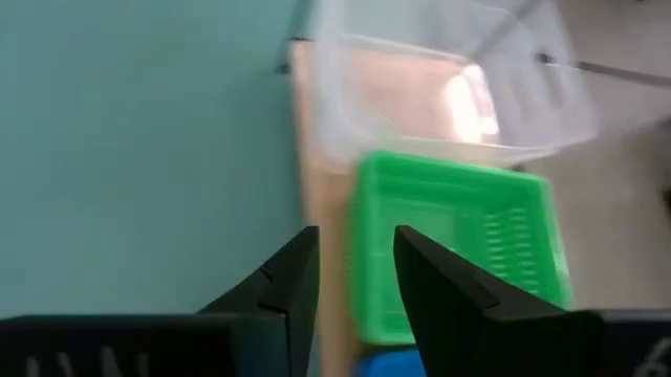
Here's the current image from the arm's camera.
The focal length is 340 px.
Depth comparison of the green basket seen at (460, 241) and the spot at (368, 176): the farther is the green basket seen at (460, 241).
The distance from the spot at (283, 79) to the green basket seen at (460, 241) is 22.7 centimeters.
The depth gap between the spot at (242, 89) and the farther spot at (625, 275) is 131.8 centimeters.
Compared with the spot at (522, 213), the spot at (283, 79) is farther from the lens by 6.6 centimeters.
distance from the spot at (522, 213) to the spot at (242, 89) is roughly 26.7 centimeters
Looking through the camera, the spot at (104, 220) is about 24.8 centimeters away.
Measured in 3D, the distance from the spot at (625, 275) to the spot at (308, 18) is 201.8 centimeters.
